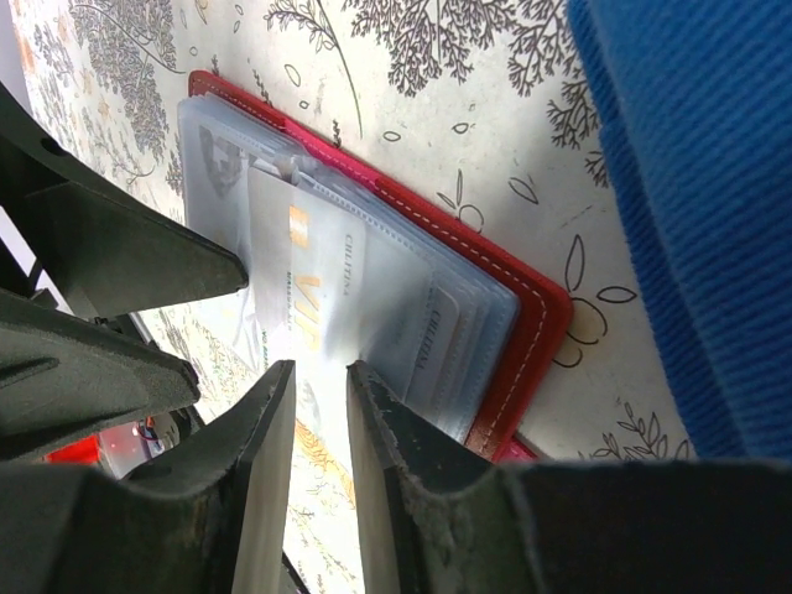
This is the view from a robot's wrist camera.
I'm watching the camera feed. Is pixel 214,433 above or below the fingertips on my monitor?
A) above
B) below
B)
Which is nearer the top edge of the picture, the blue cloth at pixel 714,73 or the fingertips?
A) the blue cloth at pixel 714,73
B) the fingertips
A)
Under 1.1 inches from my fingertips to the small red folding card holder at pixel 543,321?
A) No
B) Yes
A)
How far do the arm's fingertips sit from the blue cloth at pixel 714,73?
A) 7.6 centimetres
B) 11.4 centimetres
B)
